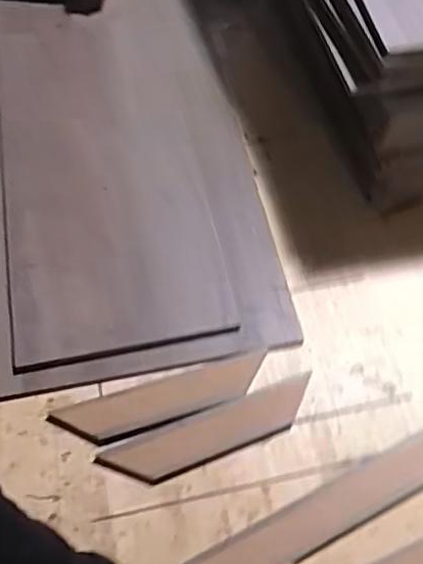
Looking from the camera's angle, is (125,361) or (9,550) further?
(125,361)

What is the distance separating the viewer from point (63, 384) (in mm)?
651

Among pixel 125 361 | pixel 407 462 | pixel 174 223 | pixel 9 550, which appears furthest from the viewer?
pixel 174 223

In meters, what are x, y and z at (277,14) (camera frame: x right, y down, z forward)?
(0.092, -0.369, 0.925)

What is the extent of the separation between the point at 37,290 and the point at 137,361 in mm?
130

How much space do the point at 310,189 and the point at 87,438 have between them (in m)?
0.393

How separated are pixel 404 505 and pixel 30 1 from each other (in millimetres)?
819

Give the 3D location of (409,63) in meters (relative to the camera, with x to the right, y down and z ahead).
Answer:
(0.186, -0.204, 0.615)

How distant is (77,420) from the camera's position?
631 millimetres

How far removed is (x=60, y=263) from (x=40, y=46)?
1.265ft

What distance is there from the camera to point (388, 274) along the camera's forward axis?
0.723 meters

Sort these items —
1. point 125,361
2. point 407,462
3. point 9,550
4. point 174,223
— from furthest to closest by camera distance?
point 174,223 → point 125,361 → point 407,462 → point 9,550

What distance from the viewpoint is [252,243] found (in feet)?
2.347

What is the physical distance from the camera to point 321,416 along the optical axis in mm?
627

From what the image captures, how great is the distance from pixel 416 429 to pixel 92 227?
0.405 meters

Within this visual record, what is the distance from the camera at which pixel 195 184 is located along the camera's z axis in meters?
0.769

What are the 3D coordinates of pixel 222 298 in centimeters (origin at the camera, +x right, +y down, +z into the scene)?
(1.2, 1.8, 68.8)

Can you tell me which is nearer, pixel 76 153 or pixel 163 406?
pixel 163 406

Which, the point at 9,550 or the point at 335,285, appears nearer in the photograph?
the point at 9,550

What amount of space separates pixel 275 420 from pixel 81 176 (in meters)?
0.369

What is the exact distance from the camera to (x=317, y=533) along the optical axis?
56.0cm

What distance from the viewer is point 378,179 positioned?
736mm

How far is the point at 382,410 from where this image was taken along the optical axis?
0.631 metres
